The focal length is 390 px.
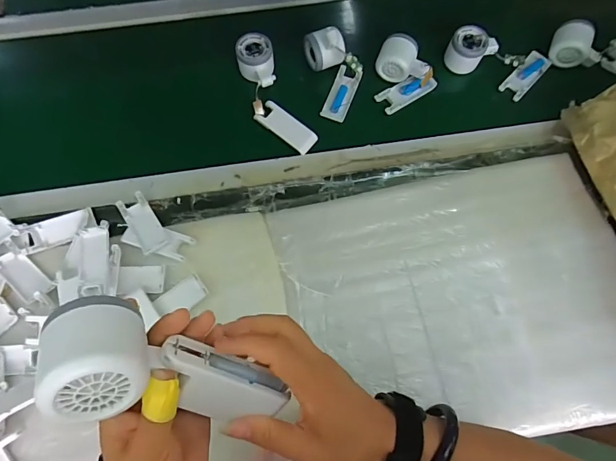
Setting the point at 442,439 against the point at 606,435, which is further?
the point at 606,435

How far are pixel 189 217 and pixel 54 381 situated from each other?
38.9 cm

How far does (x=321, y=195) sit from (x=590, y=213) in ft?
1.314

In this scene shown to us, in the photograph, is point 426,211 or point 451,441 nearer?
point 451,441

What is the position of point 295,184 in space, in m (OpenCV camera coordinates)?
(-0.020, -0.072, 0.607)

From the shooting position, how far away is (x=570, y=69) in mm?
676

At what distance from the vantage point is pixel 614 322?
545mm

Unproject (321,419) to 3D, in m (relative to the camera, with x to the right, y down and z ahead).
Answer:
(0.009, 0.130, 0.269)

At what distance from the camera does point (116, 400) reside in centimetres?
23.2

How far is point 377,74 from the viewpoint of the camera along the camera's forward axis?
66.6 centimetres

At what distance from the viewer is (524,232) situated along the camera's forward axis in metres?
0.576

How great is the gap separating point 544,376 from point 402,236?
10.59 inches

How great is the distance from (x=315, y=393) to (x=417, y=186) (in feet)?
1.360

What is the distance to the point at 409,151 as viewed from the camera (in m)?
0.621

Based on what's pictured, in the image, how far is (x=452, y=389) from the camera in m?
0.523

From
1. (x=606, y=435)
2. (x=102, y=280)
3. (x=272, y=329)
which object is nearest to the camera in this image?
(x=272, y=329)

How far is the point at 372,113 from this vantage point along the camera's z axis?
25.38 inches

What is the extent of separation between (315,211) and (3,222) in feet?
1.454

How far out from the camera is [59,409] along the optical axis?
217 millimetres

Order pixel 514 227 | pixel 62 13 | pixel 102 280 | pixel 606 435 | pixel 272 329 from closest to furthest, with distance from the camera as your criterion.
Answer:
1. pixel 272 329
2. pixel 102 280
3. pixel 514 227
4. pixel 62 13
5. pixel 606 435

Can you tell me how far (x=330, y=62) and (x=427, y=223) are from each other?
308 mm

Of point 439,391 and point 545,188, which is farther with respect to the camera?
point 545,188

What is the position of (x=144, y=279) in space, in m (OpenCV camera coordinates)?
(-0.225, 0.068, 0.538)
